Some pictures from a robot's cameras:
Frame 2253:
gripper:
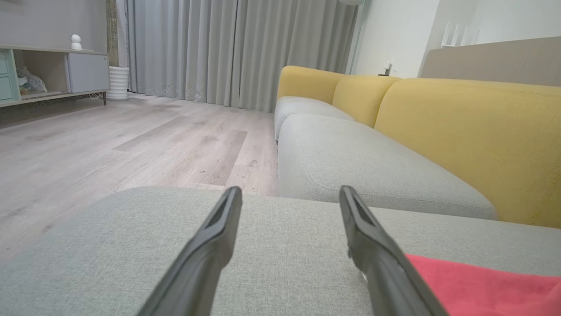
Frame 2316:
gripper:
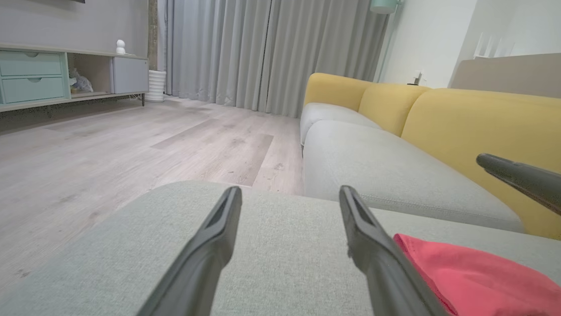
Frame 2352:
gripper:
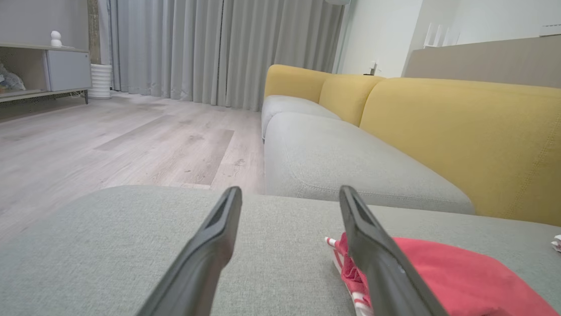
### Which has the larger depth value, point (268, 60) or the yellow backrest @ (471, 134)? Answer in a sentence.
Between point (268, 60) and the yellow backrest @ (471, 134), the one lying at greater depth is point (268, 60).

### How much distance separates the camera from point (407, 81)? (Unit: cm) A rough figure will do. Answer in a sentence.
From where the picture was taken, point (407, 81) is about 124 cm away.

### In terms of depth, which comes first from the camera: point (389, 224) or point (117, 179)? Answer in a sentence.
The nearer to the camera, of point (389, 224) and point (117, 179), is point (389, 224).

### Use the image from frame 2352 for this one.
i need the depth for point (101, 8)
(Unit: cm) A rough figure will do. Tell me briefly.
From the lens, point (101, 8) is about 305 cm away.

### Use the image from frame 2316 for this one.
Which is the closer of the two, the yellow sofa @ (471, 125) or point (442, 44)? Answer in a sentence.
Comparing the yellow sofa @ (471, 125) with point (442, 44), the nearer to the camera is the yellow sofa @ (471, 125).

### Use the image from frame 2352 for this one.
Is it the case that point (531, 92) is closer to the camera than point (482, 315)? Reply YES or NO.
NO.

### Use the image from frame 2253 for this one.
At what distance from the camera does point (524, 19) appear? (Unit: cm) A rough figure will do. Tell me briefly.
The z-distance from the camera to point (524, 19) is 121 cm.

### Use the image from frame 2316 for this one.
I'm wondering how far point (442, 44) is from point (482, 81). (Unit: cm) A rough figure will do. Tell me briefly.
Straight-line distance, point (482, 81) to point (442, 44): 64 cm.

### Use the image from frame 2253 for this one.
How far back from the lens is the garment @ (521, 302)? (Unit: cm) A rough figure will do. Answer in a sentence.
In camera coordinates, the garment @ (521, 302) has a depth of 20 cm.

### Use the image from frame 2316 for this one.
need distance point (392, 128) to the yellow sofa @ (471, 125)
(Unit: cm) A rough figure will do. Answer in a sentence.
Going straight from point (392, 128) to the yellow sofa @ (471, 125) covers 75 cm.

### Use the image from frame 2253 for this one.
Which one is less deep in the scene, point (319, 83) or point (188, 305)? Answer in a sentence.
Looking at point (319, 83) and point (188, 305), what sits nearer the lens is point (188, 305).

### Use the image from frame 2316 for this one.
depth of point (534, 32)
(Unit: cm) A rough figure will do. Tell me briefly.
The z-distance from the camera to point (534, 32) is 131 cm.

